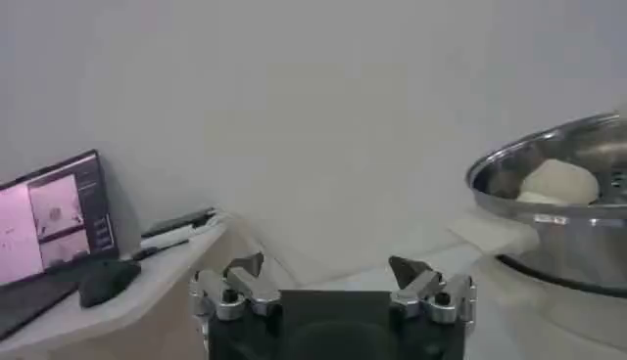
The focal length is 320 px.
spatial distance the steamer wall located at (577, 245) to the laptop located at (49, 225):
0.961 metres.
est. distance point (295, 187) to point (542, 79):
0.510 metres.
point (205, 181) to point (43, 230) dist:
0.403 metres.
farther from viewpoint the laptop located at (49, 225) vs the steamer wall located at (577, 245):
The laptop.
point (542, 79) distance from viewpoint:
0.579 metres.
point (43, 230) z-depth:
0.752 metres.
